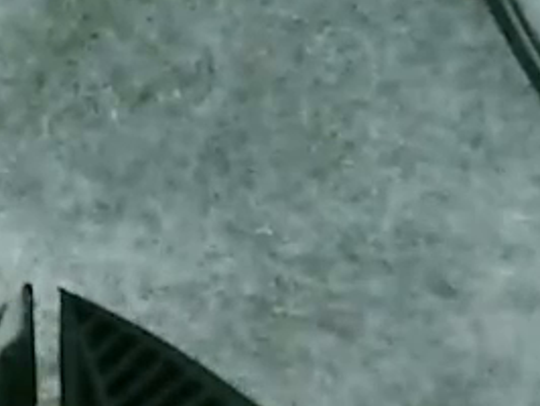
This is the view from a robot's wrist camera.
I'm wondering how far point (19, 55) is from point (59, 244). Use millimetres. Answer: Around 26mm
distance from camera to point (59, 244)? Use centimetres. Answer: Around 12.4cm
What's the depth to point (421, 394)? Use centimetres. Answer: Around 13.9cm
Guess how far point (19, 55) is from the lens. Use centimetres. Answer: Around 11.8cm
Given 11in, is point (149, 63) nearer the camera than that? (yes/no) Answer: Yes
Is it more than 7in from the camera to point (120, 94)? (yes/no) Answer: No
